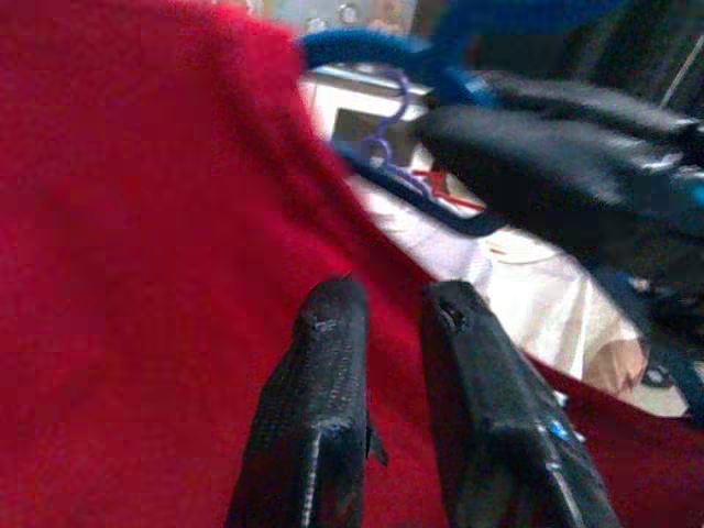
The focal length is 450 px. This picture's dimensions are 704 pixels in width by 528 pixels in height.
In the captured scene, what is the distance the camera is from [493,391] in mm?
62

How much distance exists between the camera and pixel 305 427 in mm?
58

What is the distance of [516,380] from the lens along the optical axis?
0.209 ft

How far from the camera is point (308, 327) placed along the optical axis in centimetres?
7.2

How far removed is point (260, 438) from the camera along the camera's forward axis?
0.198 ft

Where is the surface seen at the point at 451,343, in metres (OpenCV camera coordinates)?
(0.015, 0.013, 0.071)

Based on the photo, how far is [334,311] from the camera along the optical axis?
0.08 metres

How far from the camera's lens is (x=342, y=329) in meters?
0.07

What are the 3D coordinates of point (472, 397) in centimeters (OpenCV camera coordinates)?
(1.6, 1.9, 6.2)

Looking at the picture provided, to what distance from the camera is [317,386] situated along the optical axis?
6.3 centimetres

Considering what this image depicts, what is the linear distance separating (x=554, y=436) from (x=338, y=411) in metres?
0.03

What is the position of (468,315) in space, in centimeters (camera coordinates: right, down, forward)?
(2.0, 0.9, 7.8)

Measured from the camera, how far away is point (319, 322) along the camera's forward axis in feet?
0.24
